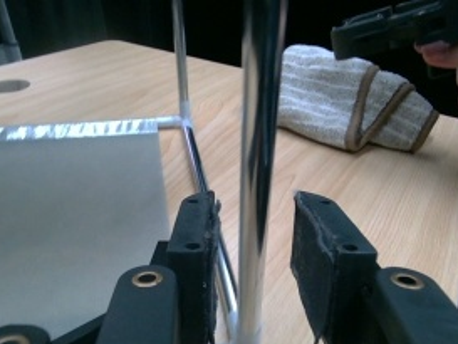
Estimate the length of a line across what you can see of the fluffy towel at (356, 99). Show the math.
True span ≈ 8.6 cm
Edge pixels: (342, 149), (367, 61)
Apparent span = √((367 - 342)² + (149 - 61)²) = 91 px
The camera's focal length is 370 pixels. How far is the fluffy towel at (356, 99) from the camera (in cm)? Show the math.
Distance = focal length · true span / apparent span = 370 · 8.6 / 91 = 35.0 cm
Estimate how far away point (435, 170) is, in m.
0.33
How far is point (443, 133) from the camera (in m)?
0.39
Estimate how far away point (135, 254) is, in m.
0.23
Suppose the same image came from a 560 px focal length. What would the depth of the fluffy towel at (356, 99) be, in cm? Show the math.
Distance = focal length · true span / apparent span = 560 · 8.6 / 91 = 52.9 cm
